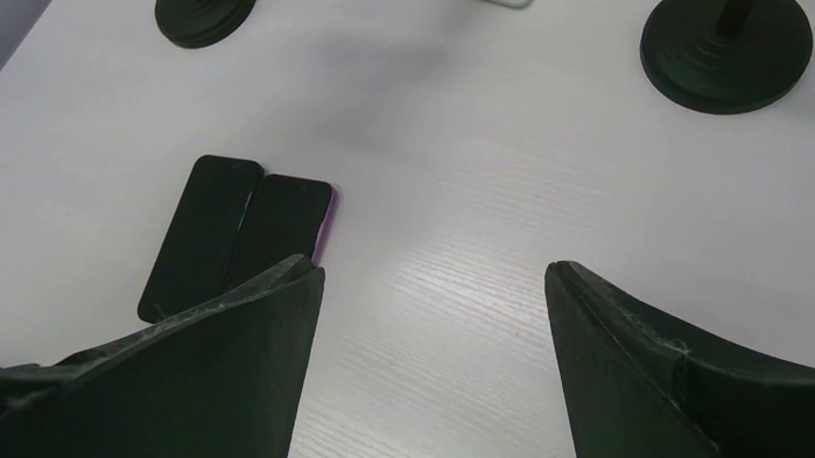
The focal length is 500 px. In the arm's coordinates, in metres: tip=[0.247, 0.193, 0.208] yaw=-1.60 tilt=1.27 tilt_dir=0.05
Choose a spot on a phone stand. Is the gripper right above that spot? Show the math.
Phone stand: pixel (726, 30)
Where the gripper would land: (511, 345)
Offset right in the picture ~ 0.163 m
Offset up in the picture ~ 0.207 m
Picture right, in the arm's axes = (cos(yaw), sin(yaw)) = (cos(-1.60), sin(-1.60)) = (-0.029, -1.000)
Picture up, in the arm's axes = (-sin(yaw), cos(yaw)) = (1.000, -0.029)
Move = offset right * picture right + offset up * picture up = 0.163 * (-0.029, -1.000) + 0.207 * (1.000, -0.029) = (0.202, -0.169) m
Target = tip + move = (0.247, 0.193) + (0.202, -0.169) = (0.449, 0.024) m
Length of the move = sqrt(0.202**2 + (-0.169)**2) = 0.263 m
Lined up (within 0.02 m)? 0.263 >= 0.02, so no
